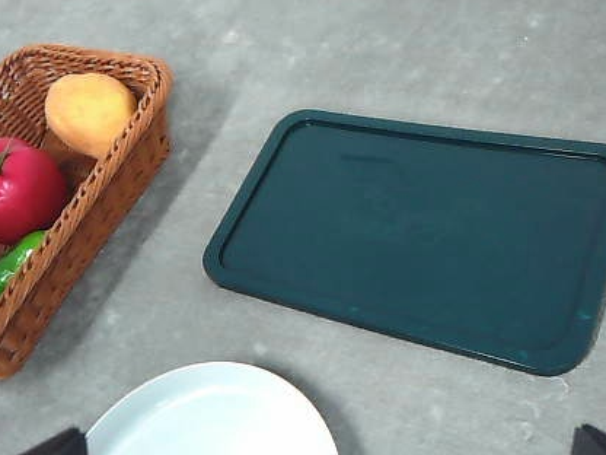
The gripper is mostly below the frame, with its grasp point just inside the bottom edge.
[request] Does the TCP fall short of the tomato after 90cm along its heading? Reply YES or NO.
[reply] NO
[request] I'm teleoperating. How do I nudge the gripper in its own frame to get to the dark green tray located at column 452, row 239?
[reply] right: 7.9cm, then down: 5.2cm, then forward: 30.4cm
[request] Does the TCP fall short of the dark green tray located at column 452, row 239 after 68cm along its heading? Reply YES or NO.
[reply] NO
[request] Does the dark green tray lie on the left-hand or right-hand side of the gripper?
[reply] right
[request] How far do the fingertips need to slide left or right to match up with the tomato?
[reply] left: 23.5cm
